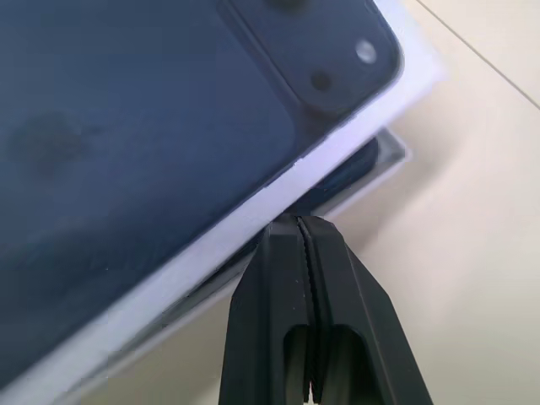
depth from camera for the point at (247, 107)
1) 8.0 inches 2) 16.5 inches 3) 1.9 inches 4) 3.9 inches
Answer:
4
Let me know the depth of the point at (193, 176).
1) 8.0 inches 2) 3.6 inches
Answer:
2
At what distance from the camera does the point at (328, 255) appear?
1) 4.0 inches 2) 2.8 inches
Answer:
2
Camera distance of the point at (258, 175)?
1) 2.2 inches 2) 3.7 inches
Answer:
2
